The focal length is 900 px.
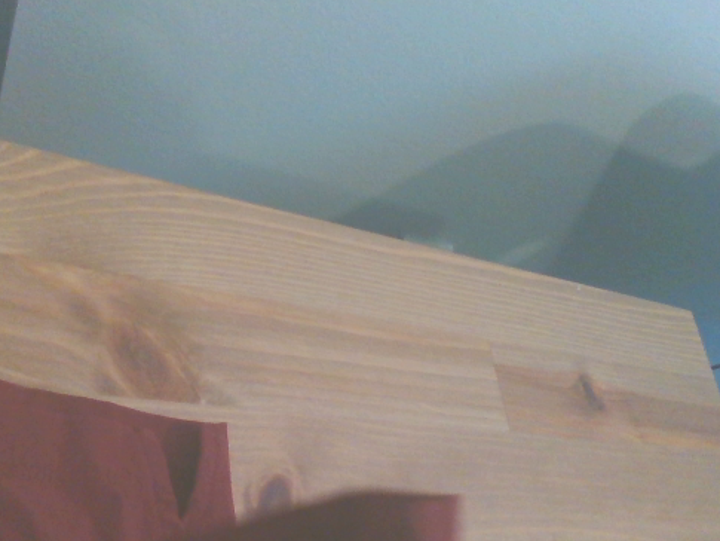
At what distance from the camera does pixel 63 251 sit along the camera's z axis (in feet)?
0.974

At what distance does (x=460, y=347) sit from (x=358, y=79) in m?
0.356

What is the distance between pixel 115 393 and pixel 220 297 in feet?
0.200

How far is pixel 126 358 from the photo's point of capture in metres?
0.292

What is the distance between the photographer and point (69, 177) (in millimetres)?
314

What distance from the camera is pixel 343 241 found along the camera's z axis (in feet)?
1.272

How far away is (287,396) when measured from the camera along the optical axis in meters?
0.327

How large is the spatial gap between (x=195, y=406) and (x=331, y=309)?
83 mm

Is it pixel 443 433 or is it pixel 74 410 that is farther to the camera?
pixel 443 433

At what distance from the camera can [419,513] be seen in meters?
0.340

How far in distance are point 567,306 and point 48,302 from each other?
28.0cm

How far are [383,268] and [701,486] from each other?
21.4 cm

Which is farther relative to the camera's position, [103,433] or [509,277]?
[509,277]

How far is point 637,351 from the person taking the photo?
49.5 cm

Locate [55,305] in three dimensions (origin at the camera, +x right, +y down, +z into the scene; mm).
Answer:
(-97, 11, 286)

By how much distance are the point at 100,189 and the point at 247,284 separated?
6.4 cm

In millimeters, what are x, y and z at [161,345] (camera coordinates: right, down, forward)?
(-68, 26, 303)

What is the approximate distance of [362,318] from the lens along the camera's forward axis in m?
0.371

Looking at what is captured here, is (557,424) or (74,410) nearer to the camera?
(74,410)

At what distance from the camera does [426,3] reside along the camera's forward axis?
0.652 m

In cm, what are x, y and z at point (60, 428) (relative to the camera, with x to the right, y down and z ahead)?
(-8.9, 4.7, 26.5)
